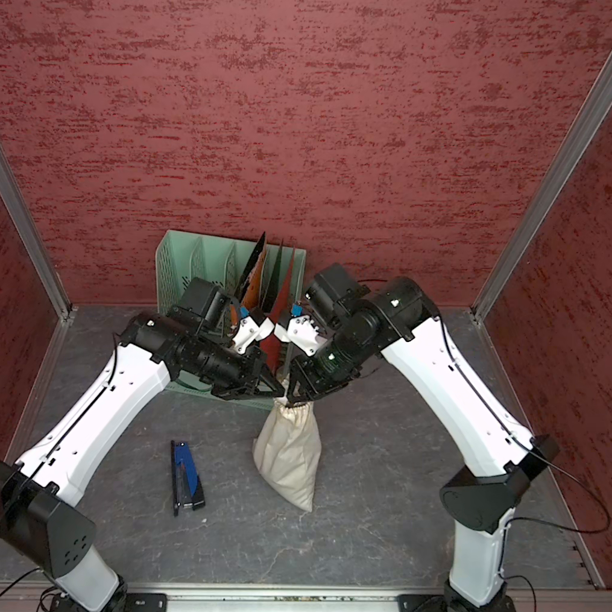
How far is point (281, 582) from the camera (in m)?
0.798
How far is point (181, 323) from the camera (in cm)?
59.1
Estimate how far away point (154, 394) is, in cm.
52.5
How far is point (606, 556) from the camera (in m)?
0.840
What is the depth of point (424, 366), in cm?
48.7
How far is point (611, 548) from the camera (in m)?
0.824
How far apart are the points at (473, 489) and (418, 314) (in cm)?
20.6
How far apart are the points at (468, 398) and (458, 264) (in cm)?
80.5
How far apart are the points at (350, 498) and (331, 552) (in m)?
0.113
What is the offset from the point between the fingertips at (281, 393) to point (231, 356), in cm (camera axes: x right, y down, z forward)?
-7.8, -6.2, -6.9
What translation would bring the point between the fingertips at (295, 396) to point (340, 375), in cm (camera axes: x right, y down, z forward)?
5.5, -4.1, -10.1
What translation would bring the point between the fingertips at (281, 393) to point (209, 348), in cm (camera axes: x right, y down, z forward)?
-10.7, -7.3, -9.0
